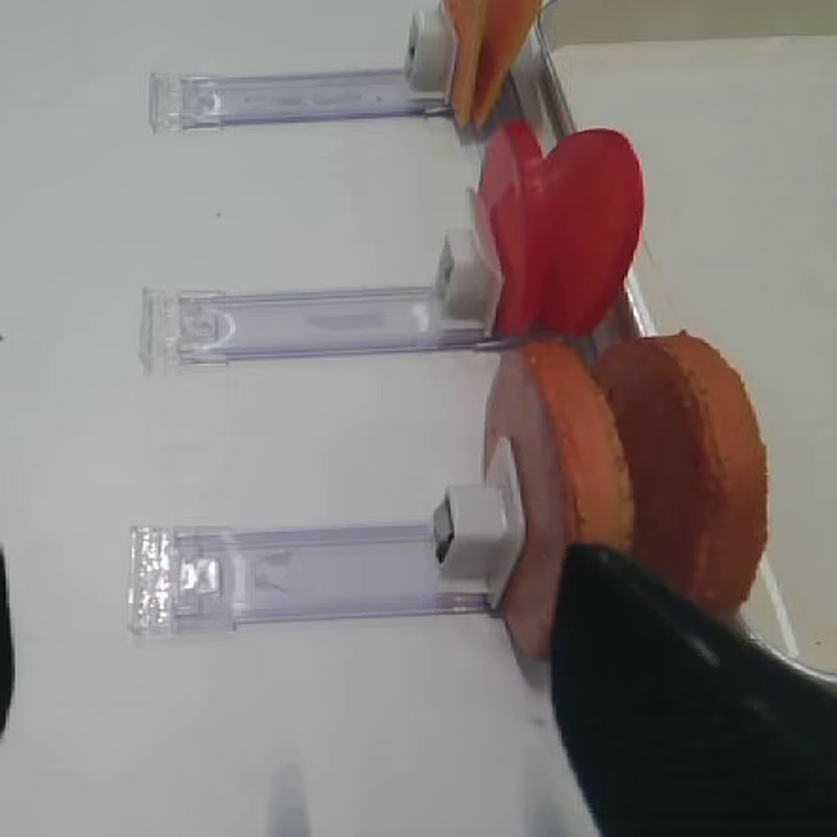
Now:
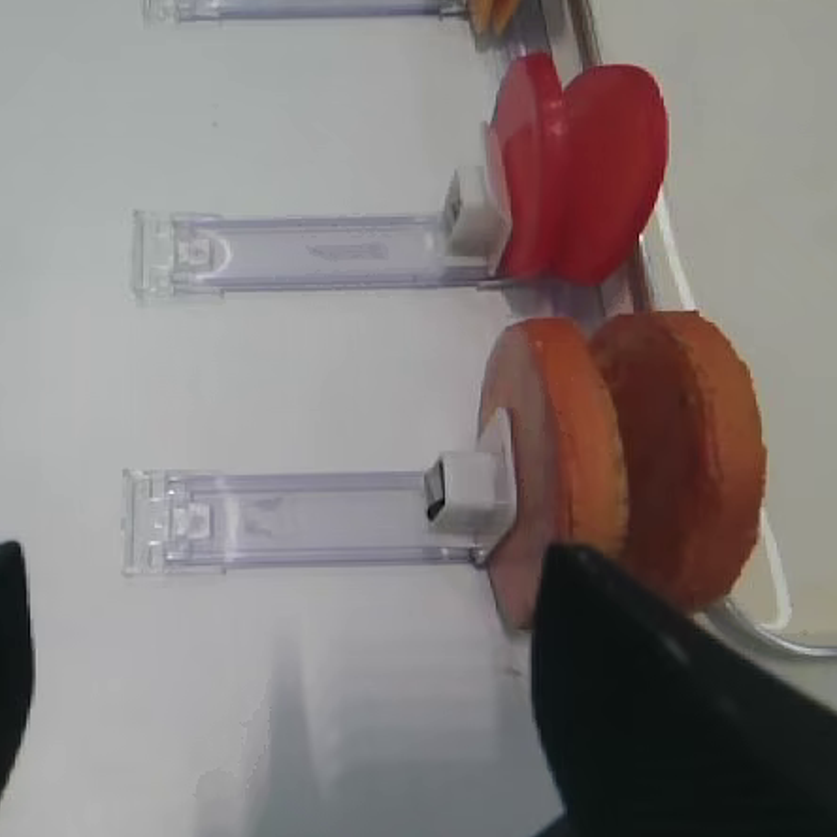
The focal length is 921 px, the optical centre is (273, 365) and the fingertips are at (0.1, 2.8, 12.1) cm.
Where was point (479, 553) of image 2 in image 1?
[493, 597]
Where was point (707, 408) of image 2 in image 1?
[702, 408]
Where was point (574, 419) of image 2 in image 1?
[572, 421]
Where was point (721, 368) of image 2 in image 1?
[712, 373]
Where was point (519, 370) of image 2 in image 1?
[516, 390]
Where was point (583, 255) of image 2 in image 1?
[572, 306]
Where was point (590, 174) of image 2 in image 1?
[573, 224]
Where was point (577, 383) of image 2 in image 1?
[573, 389]
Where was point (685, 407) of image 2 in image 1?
[681, 411]
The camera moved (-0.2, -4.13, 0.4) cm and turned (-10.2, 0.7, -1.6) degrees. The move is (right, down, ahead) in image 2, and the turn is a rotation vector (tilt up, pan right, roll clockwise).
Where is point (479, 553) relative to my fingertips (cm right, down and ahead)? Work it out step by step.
In image 1: (493, 597)
Lens distortion: small
Corrected for the turn = (493, 597) rotated by (10.2, -0.7, 1.6) degrees = (471, 434)
Disparity in y = 434 - 553 = -119 px
Pixels from centre = 434 - 365 = 69 px
Depth = (focal length * move down - pixels from centre * move ahead) / disparity = (921 * (-4.13) - 69 * 0.4) / (-119) = (-3803.73 - 27.6) / (-119) = -3831.33 / (-119) = 32.2 cm
Right of the camera = (x - centre x) * depth / focal length = (479 - 273) * 32.2 / 921 = 7.2 cm
Down from the camera = (y - centre y) * depth / focal length = (553 - 365) * 32.2 / 921 = 6.6 cm
Offset = (right, down, depth) - fingertips = (7.2, 6.6, 32.2) - (0.1, 2.8, 12.1) = (7.1, 3.8, 20.1) cm
Would the fingertips close on that exact spot? no
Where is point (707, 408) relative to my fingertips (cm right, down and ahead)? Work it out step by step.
In image 1: (702, 408)
Lens distortion: small
Corrected for the turn = (702, 408) rotated by (10.2, -0.7, 1.6) degrees = (692, 255)
Disparity in y = 255 - 408 = -153 px
Pixels from centre = 255 - 365 = -110 px
Depth = (focal length * move down - pixels from centre * move ahead) / disparity = (921 * (-4.13) - (-110) * 0.4) / (-153) = (-3803.73 - (-44)) / (-153) = -3759.73 / (-153) = 24.6 cm
Right of the camera = (x - centre x) * depth / focal length = (707 - 273) * 24.6 / 921 = 11.6 cm
Down from the camera = (y - centre y) * depth / focal length = (408 - 365) * 24.6 / 921 = 1.1 cm
Offset = (right, down, depth) - fingertips = (11.6, 1.1, 24.6) - (0.1, 2.8, 12.1) = (11.5, -1.7, 12.5) cm
Would the fingertips close on that exact spot? no
